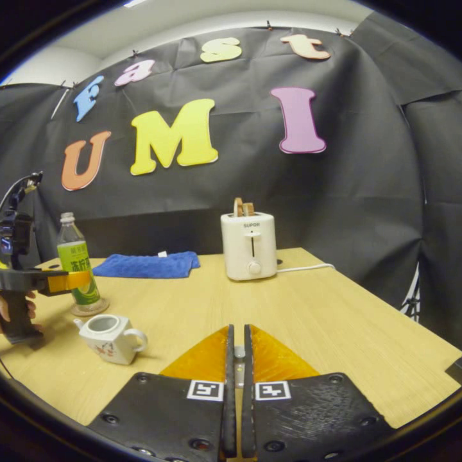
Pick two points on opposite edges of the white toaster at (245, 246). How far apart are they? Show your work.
Physical size ≈ 12.6 cm
Edges: (222, 248), (275, 244)
Size in the image = √((275 - 222)² + (248 - 244)²) = 53 px
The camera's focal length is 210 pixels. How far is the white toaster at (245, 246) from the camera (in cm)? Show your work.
Depth = focal length · physical size / size in the image = 210 · 12.6 / 53 = 49.9 cm
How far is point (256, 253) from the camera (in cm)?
49.4
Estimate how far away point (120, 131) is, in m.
0.698
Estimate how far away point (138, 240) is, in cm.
80.5
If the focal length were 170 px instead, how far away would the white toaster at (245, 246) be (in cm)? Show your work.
Depth = focal length · physical size / size in the image = 170 · 12.6 / 53 = 40.4 cm
